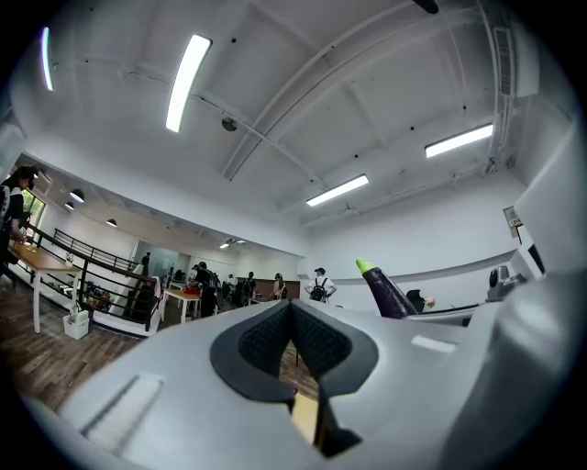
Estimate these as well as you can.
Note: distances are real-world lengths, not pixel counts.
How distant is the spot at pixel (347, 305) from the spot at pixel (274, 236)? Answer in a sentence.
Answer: It's about 261 centimeters.
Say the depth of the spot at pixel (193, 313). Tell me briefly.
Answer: Roughly 328 centimeters.
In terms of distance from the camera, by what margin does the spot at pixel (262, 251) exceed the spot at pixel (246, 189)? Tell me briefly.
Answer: 327 centimeters farther.
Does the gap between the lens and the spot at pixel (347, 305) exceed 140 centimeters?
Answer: Yes
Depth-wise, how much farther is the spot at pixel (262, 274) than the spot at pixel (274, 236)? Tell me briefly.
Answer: by 246 centimeters
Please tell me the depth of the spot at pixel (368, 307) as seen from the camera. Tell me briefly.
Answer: Estimated at 276 centimeters.
